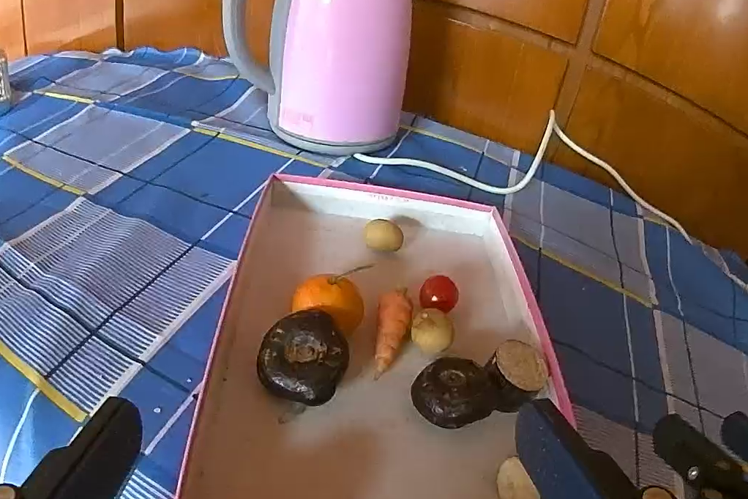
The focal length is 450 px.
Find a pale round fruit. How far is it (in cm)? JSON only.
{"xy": [432, 330], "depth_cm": 24.9}
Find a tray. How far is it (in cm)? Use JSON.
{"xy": [214, 366], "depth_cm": 21.3}
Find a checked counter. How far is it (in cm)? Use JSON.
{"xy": [53, 226], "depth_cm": 31.6}
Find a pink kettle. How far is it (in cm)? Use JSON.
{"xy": [342, 28], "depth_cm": 36.8}
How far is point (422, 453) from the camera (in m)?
0.211
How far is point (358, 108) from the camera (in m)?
0.416
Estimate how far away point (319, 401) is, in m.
0.213
